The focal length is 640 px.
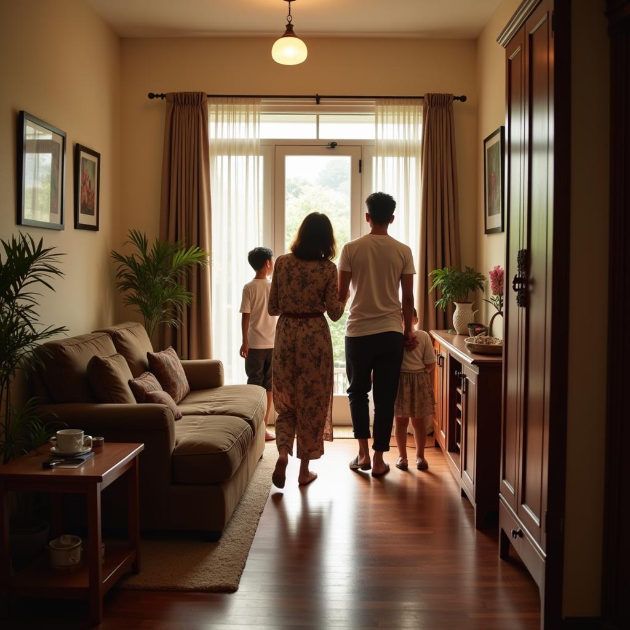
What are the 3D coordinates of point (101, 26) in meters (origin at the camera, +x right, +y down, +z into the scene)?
(-1.57, -2.12, 4.72)

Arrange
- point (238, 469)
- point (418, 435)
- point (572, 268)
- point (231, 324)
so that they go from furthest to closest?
point (231, 324)
point (418, 435)
point (238, 469)
point (572, 268)

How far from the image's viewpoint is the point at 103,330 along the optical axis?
3926mm

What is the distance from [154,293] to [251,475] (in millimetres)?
1583

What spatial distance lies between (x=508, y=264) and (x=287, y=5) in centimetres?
276

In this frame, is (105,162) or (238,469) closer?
(238,469)

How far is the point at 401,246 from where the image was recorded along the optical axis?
3.84 m

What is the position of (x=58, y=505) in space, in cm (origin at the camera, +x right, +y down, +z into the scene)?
(-113, 84, 283)

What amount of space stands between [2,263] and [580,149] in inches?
104

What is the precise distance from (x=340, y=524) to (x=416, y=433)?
111 cm

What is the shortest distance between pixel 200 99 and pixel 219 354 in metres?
2.04

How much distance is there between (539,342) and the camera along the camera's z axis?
7.78ft

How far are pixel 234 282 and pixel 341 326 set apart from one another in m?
0.96

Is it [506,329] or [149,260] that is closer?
[506,329]

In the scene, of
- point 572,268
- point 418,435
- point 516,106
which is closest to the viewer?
point 572,268

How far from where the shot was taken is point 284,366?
3611 millimetres

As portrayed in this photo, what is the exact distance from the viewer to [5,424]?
2840mm

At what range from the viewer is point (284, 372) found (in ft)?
11.9

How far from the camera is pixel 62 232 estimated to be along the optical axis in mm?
3980

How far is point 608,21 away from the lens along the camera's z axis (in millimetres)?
2191

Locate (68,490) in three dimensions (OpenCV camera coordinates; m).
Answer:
(-0.90, 0.64, 2.34)

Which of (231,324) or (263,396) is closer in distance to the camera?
(263,396)

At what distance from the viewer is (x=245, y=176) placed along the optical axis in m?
5.18
